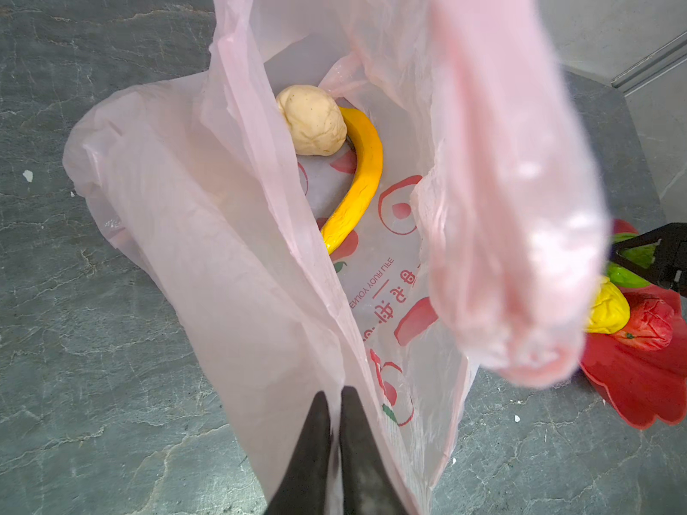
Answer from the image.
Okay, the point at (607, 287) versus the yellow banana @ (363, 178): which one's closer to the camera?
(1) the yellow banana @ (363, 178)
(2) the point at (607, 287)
(1)

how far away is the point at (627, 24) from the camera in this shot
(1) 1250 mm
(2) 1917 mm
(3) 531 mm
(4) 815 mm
(3)

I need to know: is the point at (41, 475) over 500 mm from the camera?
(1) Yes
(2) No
(2)

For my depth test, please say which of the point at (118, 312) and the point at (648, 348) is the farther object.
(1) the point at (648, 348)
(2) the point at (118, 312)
(1)

